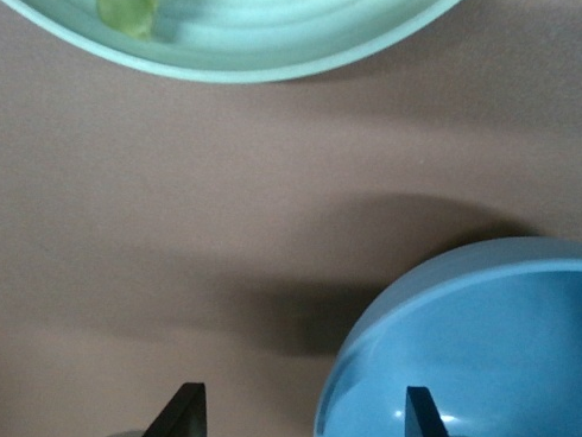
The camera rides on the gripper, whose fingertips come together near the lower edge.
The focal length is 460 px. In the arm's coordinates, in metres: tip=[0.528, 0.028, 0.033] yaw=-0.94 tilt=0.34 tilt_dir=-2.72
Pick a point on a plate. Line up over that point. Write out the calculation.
Plate: at (247, 20)
Going straight down, the gripper lands at: (316, 349)
Error right in the image ≈ -0.014 m
Error up in the image ≈ 0.129 m
Image right, in the arm's axes = (cos(yaw), sin(yaw)) = (cos(-0.94), sin(-0.94)) = (0.590, -0.808)
Image up, in the arm's axes = (-sin(yaw), cos(yaw)) = (0.808, 0.590)
Move = error right × image right + error up × image up = -0.014 × (0.590, -0.808) + 0.129 × (0.808, 0.590) = (0.096, 0.087) m
Target = tip + move = (0.528, 0.028) + (0.096, 0.087) = (0.624, 0.115) m
Distance to move = √(0.096² + 0.087²) = 0.130 m
Already lined up (within 0.02 m)? 0.130 ≥ 0.02, so no
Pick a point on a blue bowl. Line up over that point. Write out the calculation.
Blue bowl: at (552, 348)
Going straight down, the gripper lands at: (316, 349)
Error right in the image ≈ 0.096 m
Error up in the image ≈ 0.009 m
Image right, in the arm's axes = (cos(yaw), sin(yaw)) = (cos(-0.94), sin(-0.94)) = (0.590, -0.808)
Image up, in the arm's axes = (-sin(yaw), cos(yaw)) = (0.808, 0.590)
Move = error right × image right + error up × image up = 0.096 × (0.590, -0.808) + 0.009 × (0.808, 0.590) = (0.064, -0.072) m
Target = tip + move = (0.528, 0.028) + (0.064, -0.072) = (0.592, -0.044) m
Distance to move = √(0.064² + (-0.072)²) = 0.096 m
Already lined up (within 0.02 m)? 0.096 ≥ 0.02, so no
